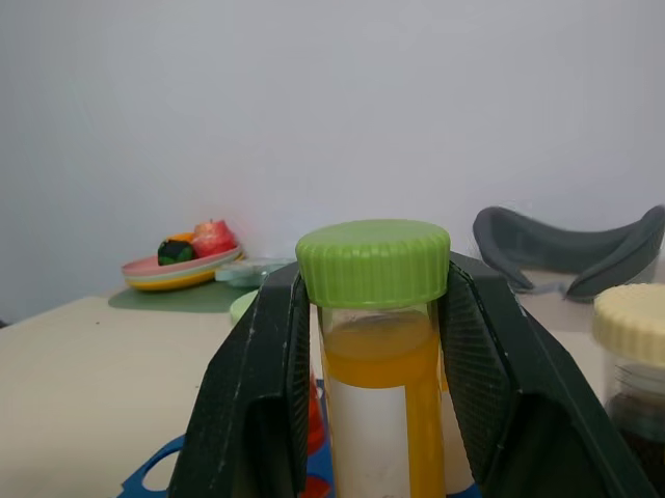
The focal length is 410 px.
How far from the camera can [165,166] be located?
80.8 centimetres

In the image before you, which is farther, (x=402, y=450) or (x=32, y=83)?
(x=32, y=83)

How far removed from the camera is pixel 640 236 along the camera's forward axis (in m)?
0.365

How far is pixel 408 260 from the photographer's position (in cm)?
7.5

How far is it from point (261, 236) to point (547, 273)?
46.8 centimetres

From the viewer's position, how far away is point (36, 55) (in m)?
0.881

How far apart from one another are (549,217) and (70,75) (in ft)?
3.068

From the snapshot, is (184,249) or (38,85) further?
(38,85)

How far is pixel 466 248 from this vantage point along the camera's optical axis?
1.864ft

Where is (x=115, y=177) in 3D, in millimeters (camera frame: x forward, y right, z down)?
(871, -445, -146)

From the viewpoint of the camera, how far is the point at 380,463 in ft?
0.283

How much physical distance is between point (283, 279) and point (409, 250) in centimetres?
2.7

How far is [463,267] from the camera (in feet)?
0.271

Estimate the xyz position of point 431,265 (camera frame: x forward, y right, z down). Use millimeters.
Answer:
(77, 20, 3)

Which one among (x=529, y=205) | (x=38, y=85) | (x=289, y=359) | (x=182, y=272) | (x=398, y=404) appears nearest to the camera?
(x=289, y=359)

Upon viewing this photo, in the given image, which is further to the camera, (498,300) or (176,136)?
(176,136)

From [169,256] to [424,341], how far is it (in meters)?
0.668

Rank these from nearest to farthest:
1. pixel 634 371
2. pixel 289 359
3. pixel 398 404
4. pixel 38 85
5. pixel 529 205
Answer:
pixel 289 359 < pixel 398 404 < pixel 634 371 < pixel 529 205 < pixel 38 85

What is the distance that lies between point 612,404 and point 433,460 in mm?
84

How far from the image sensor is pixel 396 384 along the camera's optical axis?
83 millimetres

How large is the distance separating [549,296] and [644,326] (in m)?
0.336

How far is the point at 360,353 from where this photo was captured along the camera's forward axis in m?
0.083

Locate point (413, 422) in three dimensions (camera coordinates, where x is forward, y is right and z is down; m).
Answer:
(0.085, 0.018, 0.036)
